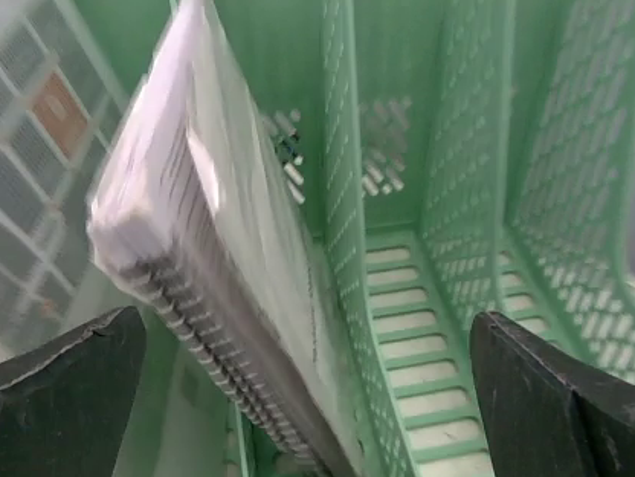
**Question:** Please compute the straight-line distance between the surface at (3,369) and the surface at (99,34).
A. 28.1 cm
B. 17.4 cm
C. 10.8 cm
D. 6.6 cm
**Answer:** A. 28.1 cm

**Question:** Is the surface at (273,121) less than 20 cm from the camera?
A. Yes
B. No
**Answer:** B. No

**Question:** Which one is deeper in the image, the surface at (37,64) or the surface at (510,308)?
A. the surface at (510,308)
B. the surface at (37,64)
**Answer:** A. the surface at (510,308)

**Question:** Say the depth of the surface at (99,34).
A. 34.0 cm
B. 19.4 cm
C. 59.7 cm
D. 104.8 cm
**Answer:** A. 34.0 cm

